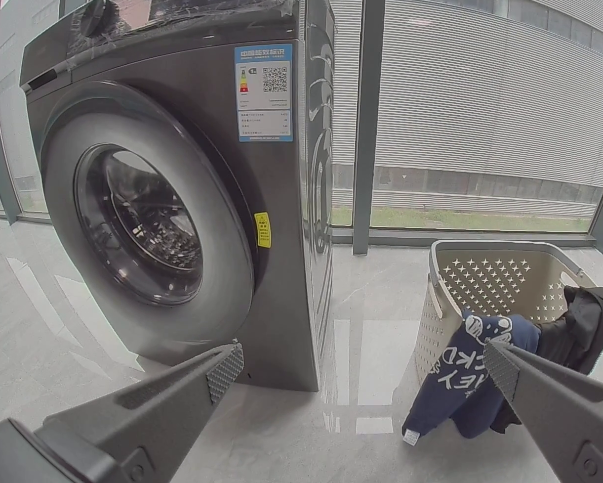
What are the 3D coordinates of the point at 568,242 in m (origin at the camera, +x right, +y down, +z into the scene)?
(1.465, 0.047, 0.952)

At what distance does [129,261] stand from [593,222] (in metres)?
2.135

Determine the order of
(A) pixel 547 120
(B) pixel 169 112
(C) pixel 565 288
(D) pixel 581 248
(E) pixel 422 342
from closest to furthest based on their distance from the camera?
(B) pixel 169 112
(C) pixel 565 288
(E) pixel 422 342
(A) pixel 547 120
(D) pixel 581 248

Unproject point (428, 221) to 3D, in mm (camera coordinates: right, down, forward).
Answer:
(615, -93, 1144)

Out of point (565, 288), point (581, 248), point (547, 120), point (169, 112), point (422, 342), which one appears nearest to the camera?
point (169, 112)

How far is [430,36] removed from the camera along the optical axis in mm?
724

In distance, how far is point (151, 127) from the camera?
11.08 inches

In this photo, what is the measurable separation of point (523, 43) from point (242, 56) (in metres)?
1.204

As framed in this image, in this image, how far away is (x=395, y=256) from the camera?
108.2 cm

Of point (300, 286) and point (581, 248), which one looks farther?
point (581, 248)

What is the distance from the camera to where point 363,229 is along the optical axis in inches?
41.26

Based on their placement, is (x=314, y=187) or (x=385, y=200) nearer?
(x=314, y=187)

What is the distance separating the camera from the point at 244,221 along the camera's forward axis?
0.328 metres

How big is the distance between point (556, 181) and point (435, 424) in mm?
1316

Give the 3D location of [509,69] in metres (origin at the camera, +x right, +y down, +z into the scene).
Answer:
(0.836, -0.719, 0.696)

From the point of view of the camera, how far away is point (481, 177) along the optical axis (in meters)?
0.976

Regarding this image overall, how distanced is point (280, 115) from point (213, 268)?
0.772 feet

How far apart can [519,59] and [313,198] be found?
113.3cm

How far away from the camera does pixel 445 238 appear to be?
3.553 feet

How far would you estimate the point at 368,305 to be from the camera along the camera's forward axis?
0.861 metres

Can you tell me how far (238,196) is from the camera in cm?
32.5

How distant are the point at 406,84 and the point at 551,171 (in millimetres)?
879

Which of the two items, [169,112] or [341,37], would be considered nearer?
[169,112]
